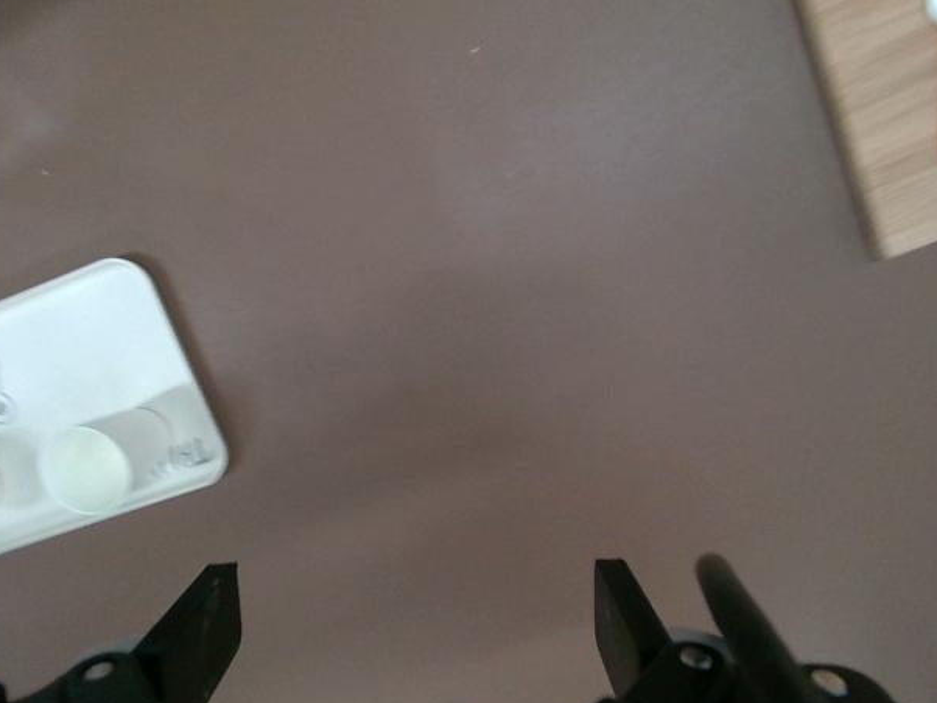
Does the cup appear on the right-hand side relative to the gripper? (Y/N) N.
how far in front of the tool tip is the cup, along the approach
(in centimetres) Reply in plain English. 31 cm in the pointing direction.
